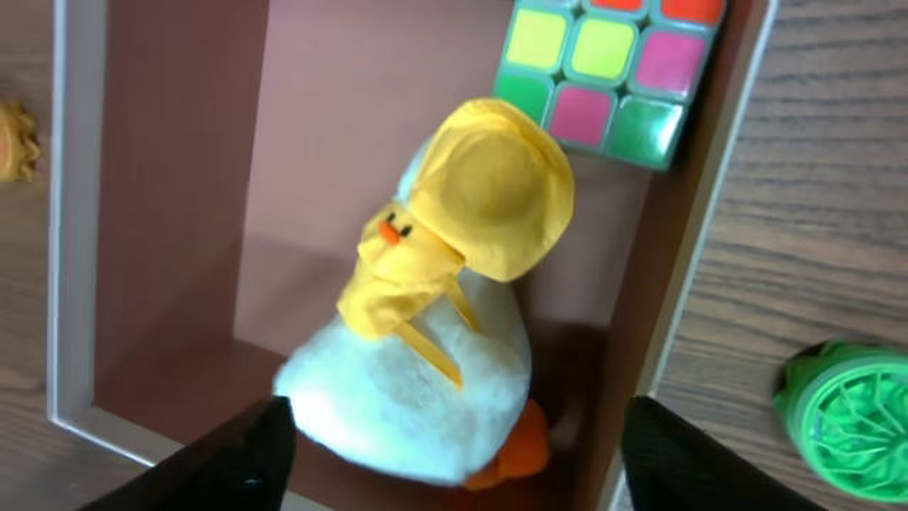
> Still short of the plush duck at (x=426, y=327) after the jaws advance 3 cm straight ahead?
yes
